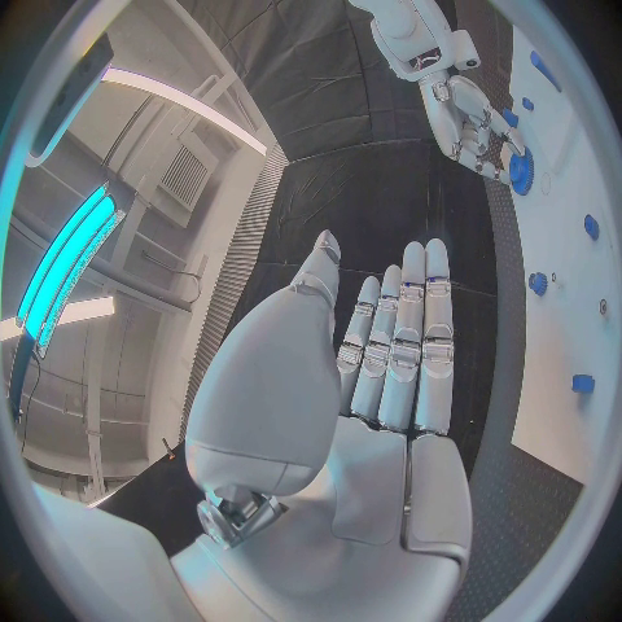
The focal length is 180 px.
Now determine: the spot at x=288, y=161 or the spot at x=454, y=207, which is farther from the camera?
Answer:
The spot at x=288, y=161
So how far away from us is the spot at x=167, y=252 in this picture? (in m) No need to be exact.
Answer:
Roughly 1.6 metres
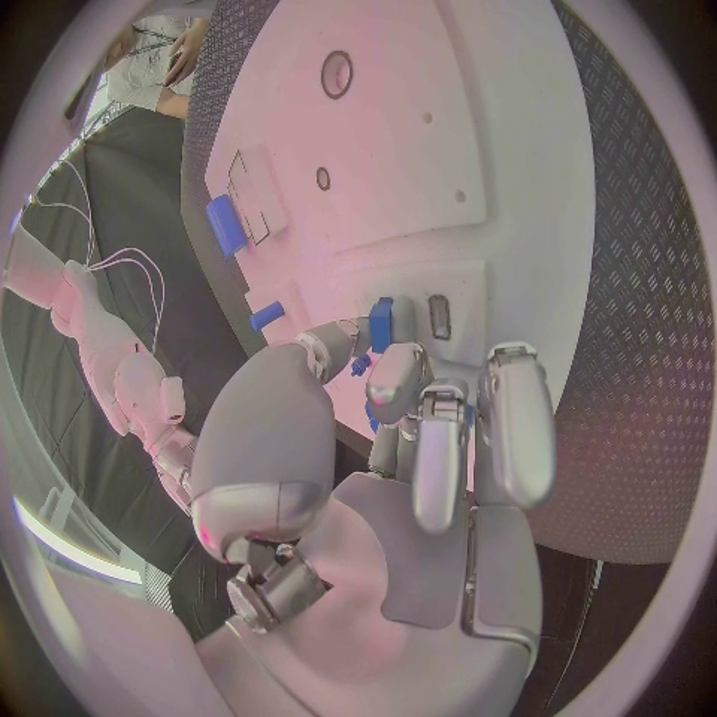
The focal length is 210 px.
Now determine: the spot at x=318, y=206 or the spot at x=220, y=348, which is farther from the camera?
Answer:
The spot at x=220, y=348
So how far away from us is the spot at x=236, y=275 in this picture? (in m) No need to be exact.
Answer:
Roughly 0.3 metres
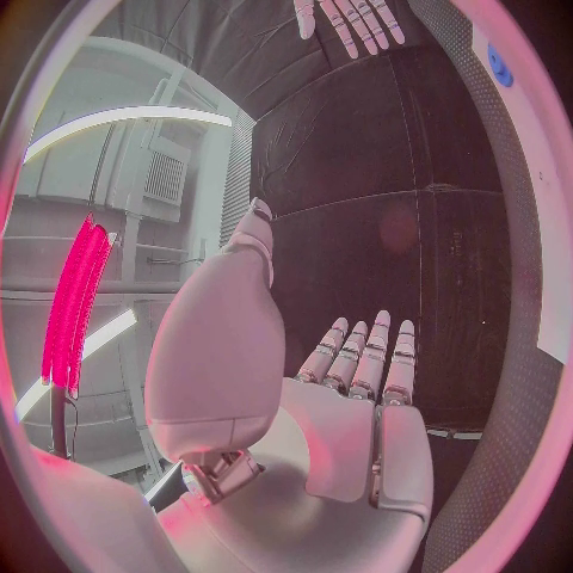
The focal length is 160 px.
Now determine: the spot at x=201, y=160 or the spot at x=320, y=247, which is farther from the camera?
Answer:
The spot at x=201, y=160
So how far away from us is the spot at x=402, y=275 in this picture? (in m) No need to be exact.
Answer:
Roughly 0.6 metres
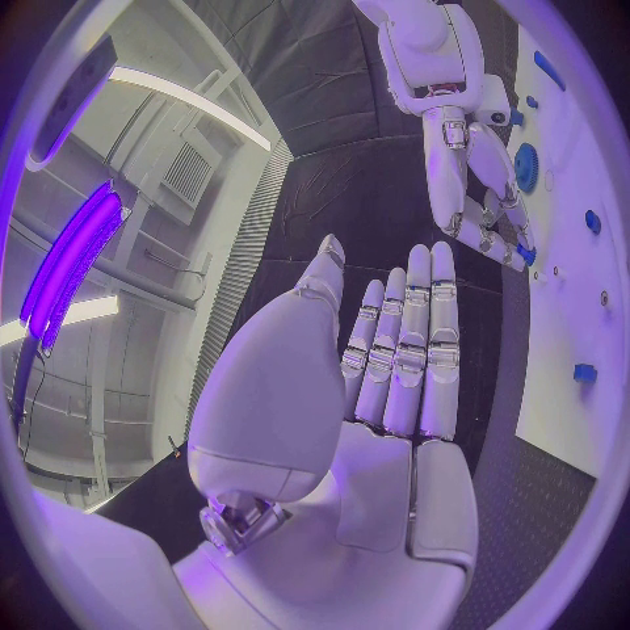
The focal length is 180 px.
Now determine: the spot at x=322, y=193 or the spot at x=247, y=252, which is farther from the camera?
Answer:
The spot at x=247, y=252
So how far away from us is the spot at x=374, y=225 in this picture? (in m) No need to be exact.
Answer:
Roughly 0.8 metres
